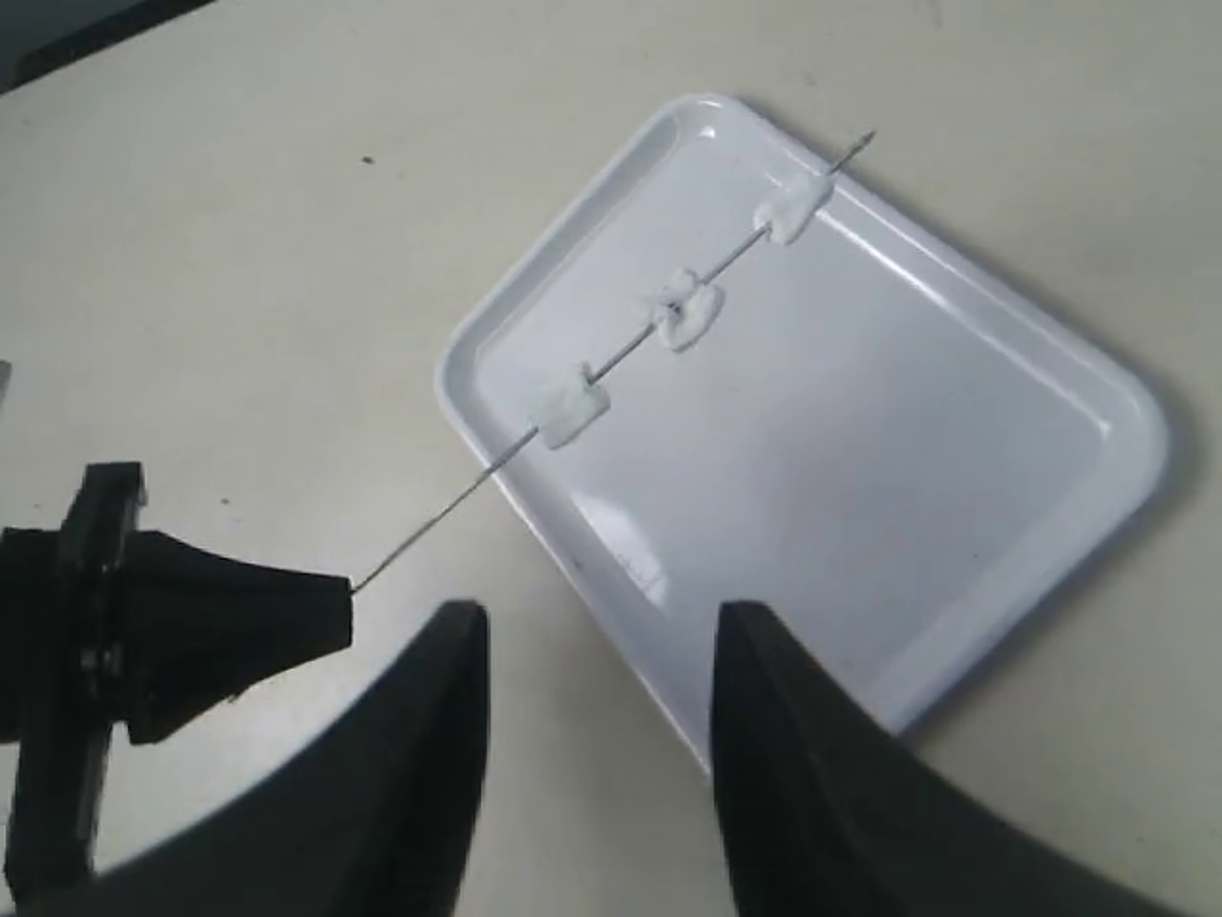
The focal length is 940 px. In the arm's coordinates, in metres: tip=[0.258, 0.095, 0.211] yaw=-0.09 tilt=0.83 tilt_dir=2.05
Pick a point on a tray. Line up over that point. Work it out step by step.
Tray: pixel (888, 449)
Spot straight below the gripper: (940, 706)
Gap right in the picture ≈ -0.011 m
Gap up in the picture ≈ 0.088 m
Picture right, in the arm's axes = (cos(yaw), sin(yaw)) = (cos(-0.09), sin(-0.09)) = (0.996, -0.090)
Picture up, in the arm's axes = (-sin(yaw), cos(yaw)) = (0.090, 0.996)
Move = gap right × picture right + gap up × picture up = -0.011 × (0.996, -0.090) + 0.088 × (0.090, 0.996) = (-0.003, 0.089) m
Goal = tip + move = (0.258, 0.095) + (-0.003, 0.089) = (0.255, 0.184) m
Length of the move = √((-0.003)² + 0.089²) = 0.089 m
Already lined up (within 0.02 m)? 0.089 ≥ 0.02, so no
